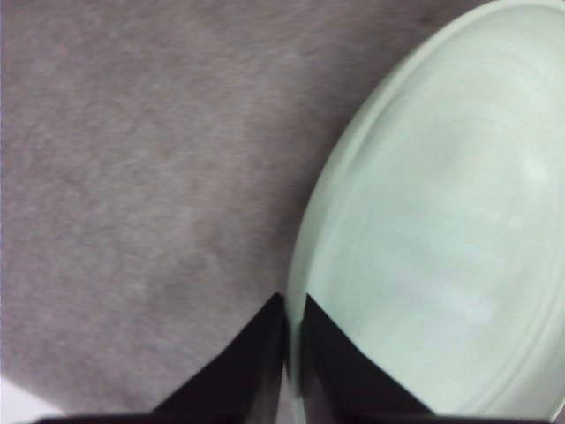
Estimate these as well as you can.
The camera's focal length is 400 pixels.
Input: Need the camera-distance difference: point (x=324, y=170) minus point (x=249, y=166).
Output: -0.070 m
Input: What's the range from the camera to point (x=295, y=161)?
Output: 0.190 m
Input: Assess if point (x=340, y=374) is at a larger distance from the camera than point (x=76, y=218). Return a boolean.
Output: false
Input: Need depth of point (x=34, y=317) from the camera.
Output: 0.172 m
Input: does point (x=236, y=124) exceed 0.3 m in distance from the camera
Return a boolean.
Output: false
